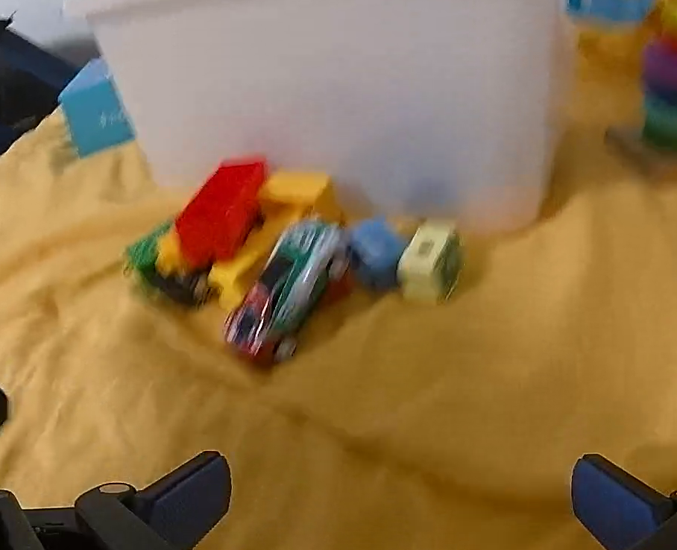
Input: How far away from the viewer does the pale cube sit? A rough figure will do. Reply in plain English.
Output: The pale cube sits 9 in from the camera.
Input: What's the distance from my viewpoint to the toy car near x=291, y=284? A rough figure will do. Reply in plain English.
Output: The camera's distance to the toy car near x=291, y=284 comes out to 8 in.
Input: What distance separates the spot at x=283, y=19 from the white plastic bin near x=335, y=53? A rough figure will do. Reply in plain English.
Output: Measured point to point, the spot at x=283, y=19 and the white plastic bin near x=335, y=53 are 1 in apart.
